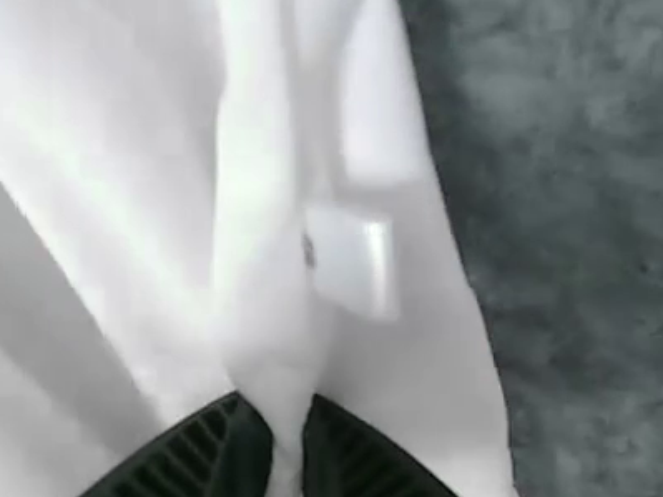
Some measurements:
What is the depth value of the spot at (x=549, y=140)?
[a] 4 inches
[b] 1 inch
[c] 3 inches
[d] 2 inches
[a] 4 inches
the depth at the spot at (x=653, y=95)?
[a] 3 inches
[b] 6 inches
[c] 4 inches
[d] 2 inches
[c] 4 inches
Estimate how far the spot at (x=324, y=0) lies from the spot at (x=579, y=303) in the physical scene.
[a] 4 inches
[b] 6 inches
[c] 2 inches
[c] 2 inches
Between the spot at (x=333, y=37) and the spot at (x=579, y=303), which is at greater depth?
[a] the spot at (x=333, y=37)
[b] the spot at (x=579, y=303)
[b] the spot at (x=579, y=303)
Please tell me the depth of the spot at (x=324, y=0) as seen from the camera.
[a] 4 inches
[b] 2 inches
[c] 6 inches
[a] 4 inches
